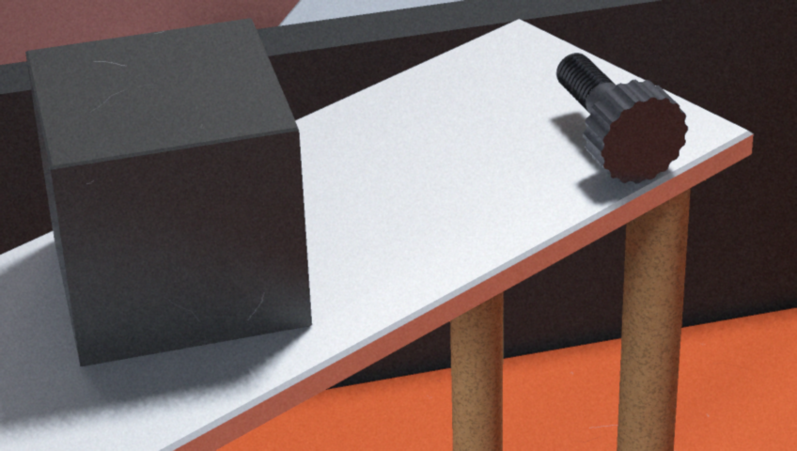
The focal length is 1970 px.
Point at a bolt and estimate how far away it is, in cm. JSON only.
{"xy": [625, 120], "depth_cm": 47.3}
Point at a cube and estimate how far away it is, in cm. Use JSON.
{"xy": [172, 190], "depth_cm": 41.1}
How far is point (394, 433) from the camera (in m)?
0.720
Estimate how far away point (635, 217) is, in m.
0.485
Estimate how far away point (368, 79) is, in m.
0.677
